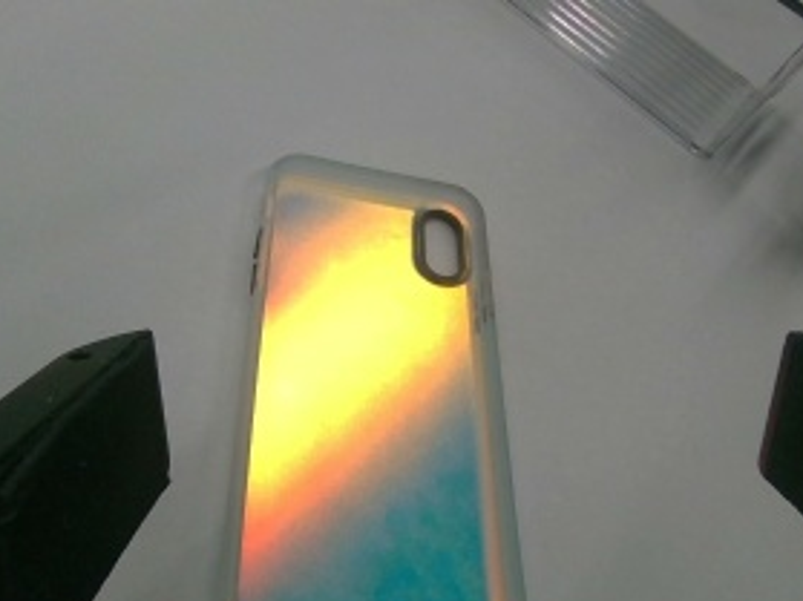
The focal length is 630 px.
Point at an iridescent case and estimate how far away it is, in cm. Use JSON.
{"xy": [378, 553], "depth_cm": 15.9}
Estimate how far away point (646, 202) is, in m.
0.27
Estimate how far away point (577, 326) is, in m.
0.22
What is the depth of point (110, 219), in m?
0.18
